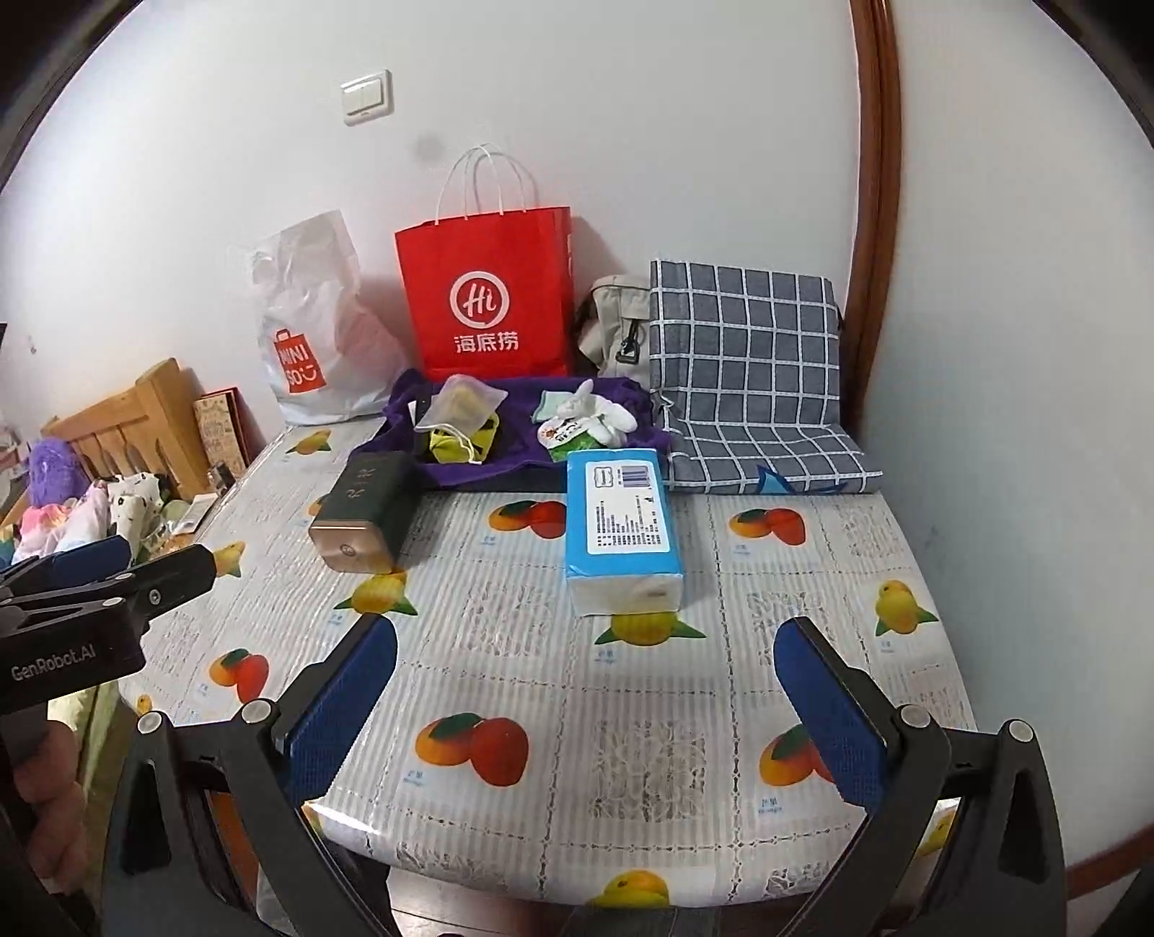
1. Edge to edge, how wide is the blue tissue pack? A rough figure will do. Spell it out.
nine centimetres
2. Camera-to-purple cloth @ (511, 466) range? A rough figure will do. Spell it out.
forty-six centimetres
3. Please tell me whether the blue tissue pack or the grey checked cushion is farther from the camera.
the grey checked cushion
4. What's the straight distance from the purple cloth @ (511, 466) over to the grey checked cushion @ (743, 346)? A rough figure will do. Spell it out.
thirty-three centimetres
